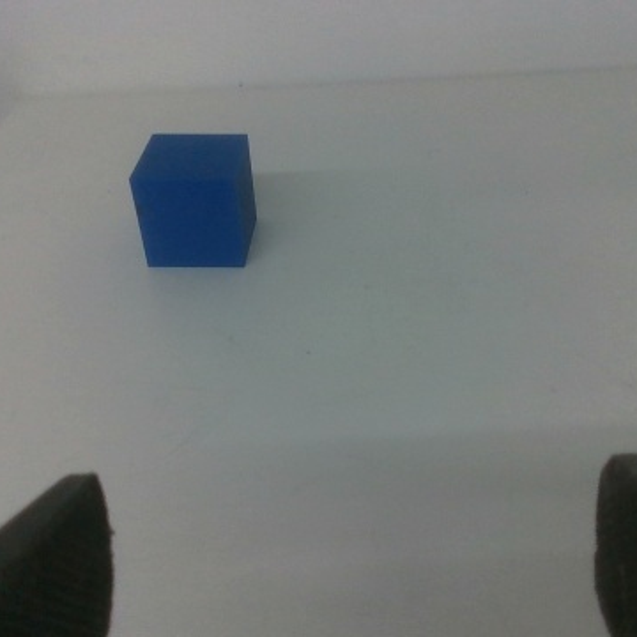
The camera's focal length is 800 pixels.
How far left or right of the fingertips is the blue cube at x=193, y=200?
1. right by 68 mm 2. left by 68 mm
2
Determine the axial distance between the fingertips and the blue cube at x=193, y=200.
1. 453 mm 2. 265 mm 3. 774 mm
2
